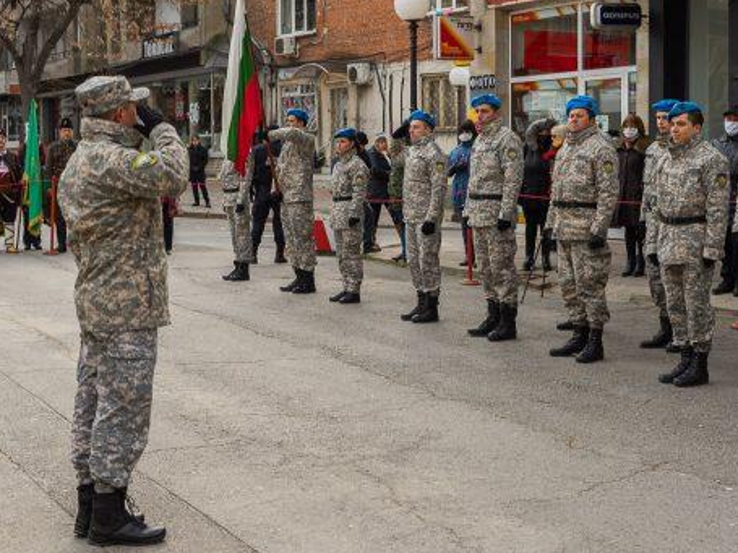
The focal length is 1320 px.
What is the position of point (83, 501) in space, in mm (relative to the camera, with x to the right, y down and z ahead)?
(-1182, 930, 5463)

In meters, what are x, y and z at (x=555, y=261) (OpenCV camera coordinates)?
(2.45, -0.20, 17.40)

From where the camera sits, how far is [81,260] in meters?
5.43

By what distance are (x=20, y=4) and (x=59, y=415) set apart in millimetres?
29362

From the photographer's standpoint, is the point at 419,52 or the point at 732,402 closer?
the point at 732,402

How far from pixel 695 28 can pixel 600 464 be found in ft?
38.6

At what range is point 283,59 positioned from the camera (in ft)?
111

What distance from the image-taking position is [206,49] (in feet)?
123

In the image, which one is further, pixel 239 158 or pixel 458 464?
pixel 239 158

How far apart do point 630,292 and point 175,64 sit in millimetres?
28214

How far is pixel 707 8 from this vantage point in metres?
17.1

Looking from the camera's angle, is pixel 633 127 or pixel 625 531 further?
pixel 633 127

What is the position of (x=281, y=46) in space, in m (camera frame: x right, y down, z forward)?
(-2.30, -6.05, 34.25)

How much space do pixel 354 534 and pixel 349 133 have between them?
8739mm

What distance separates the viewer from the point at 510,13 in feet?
69.3

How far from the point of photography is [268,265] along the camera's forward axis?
56.1 ft

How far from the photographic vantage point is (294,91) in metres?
33.0

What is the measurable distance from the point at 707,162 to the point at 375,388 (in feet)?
9.45

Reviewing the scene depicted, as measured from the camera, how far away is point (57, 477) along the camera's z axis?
641cm

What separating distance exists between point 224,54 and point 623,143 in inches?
892

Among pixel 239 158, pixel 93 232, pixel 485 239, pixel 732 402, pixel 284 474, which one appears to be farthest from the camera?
pixel 239 158

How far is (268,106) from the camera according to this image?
34043mm

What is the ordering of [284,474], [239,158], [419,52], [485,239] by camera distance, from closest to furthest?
1. [284,474]
2. [485,239]
3. [239,158]
4. [419,52]
